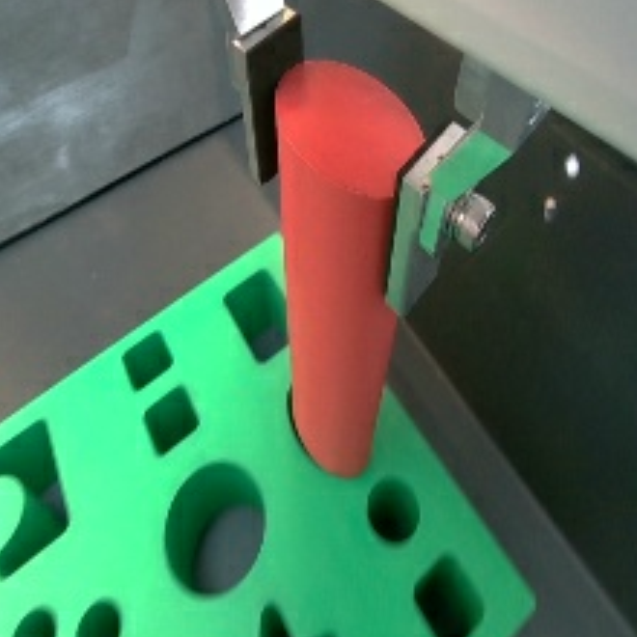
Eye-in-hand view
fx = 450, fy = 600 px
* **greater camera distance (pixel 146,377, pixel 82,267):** pixel 82,267
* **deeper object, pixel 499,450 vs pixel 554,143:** pixel 499,450
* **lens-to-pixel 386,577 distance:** 21.8 centimeters
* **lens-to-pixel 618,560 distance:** 24.3 centimeters
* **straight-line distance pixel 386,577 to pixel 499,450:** 11.8 centimeters
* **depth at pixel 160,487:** 24.6 centimeters
